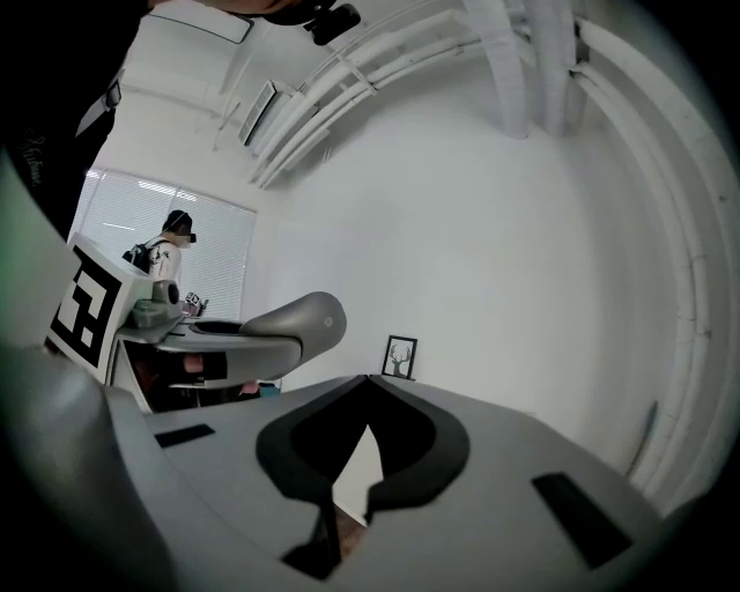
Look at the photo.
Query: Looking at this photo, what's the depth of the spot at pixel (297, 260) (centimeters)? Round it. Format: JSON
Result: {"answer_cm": 154}
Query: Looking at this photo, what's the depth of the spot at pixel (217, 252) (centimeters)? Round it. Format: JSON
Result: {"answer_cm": 161}
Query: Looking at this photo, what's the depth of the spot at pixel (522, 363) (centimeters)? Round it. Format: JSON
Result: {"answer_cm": 50}
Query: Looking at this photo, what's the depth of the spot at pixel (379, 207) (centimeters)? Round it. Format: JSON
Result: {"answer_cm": 100}
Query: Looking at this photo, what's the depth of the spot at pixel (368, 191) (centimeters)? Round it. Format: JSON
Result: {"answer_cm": 108}
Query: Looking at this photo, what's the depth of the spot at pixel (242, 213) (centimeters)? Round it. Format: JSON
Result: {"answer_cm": 178}
